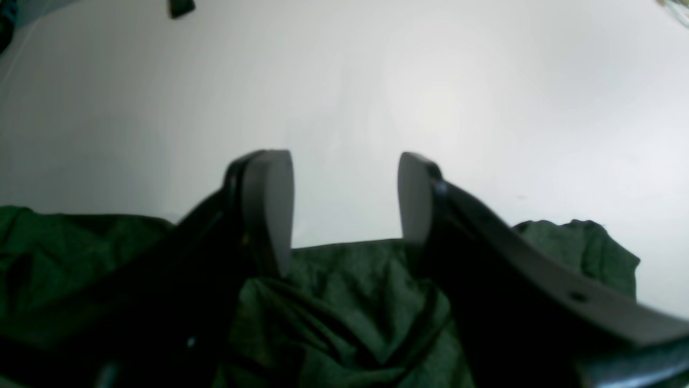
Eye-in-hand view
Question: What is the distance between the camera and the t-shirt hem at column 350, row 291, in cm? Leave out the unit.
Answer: 18.2

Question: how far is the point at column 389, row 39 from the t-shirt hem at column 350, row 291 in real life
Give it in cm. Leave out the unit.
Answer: 21.7

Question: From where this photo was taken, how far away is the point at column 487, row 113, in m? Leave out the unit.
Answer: 0.224

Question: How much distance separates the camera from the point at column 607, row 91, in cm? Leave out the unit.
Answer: 21.7

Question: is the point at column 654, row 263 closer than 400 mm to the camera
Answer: Yep.

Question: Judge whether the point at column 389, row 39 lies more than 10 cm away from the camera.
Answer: Yep.

